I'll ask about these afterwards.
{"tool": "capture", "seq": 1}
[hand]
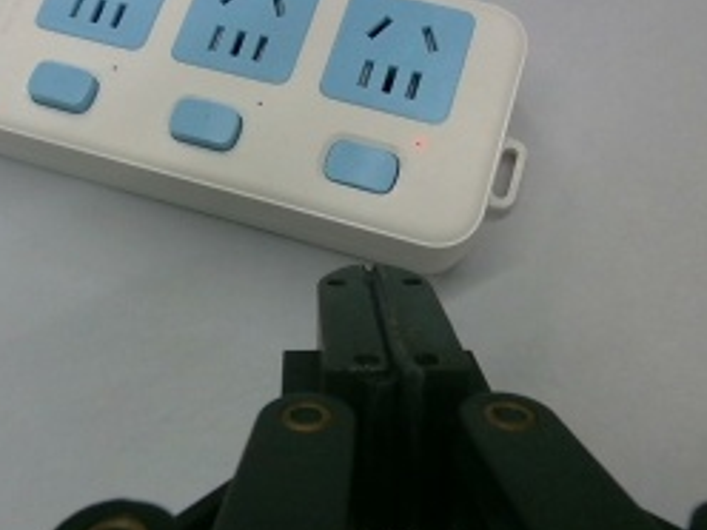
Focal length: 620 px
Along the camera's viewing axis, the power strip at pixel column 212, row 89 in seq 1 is 16.3 cm out.
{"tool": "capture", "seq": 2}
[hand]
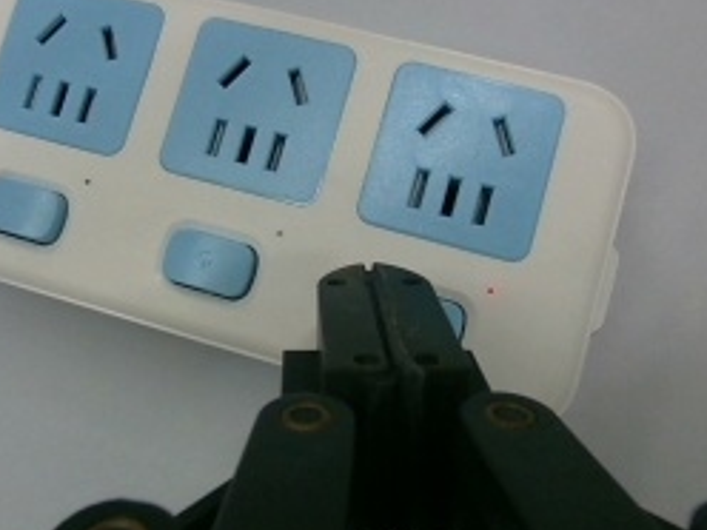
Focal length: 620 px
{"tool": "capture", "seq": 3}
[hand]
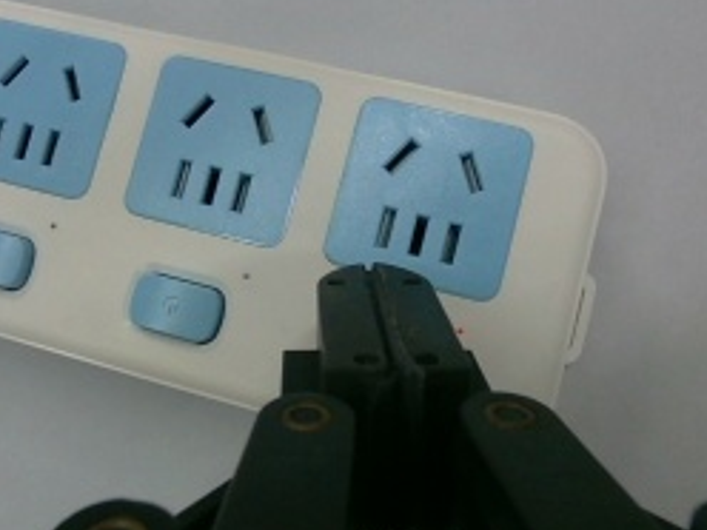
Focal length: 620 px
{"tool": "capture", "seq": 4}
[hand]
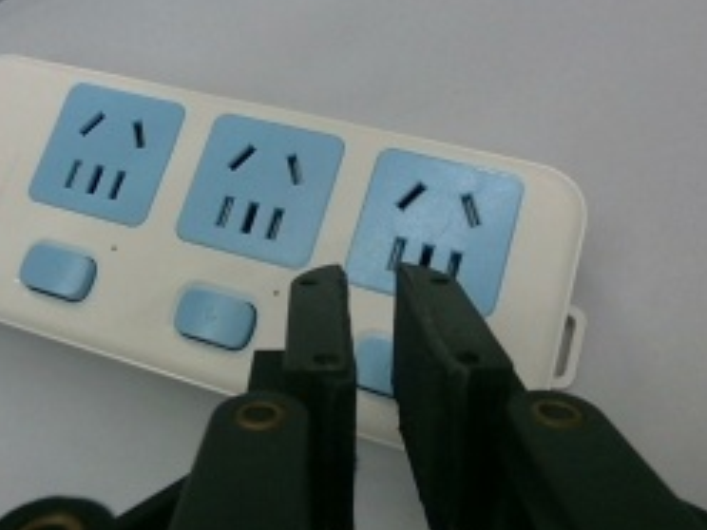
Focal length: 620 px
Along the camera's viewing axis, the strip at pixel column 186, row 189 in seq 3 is 12.4 cm out.
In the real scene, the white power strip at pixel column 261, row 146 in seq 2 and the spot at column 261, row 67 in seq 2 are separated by 1.7 cm, point to point.
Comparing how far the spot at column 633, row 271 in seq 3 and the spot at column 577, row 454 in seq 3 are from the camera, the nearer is the spot at column 577, row 454 in seq 3.
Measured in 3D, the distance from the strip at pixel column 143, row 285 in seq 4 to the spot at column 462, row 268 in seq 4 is 7.4 cm.
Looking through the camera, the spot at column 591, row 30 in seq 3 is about 15.5 cm away.
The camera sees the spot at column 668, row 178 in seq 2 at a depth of 15.2 cm.
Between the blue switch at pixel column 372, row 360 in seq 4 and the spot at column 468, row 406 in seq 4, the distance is 6.1 cm.
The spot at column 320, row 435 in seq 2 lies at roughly 6.9 cm from the camera.
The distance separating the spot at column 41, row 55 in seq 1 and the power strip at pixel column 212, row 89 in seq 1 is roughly 5.1 cm.
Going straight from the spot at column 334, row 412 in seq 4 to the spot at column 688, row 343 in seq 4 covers 12.1 cm.
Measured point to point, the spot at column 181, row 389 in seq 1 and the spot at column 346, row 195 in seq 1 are 7.3 cm apart.
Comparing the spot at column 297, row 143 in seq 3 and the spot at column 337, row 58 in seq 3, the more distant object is the spot at column 337, row 58 in seq 3.
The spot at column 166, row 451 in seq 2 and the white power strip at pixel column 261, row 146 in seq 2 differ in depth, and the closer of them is the white power strip at pixel column 261, row 146 in seq 2.
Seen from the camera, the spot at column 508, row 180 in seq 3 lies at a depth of 12.1 cm.
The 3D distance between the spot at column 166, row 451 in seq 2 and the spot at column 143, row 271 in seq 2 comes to 5.1 cm.
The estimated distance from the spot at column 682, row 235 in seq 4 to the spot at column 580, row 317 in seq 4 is 3.7 cm.
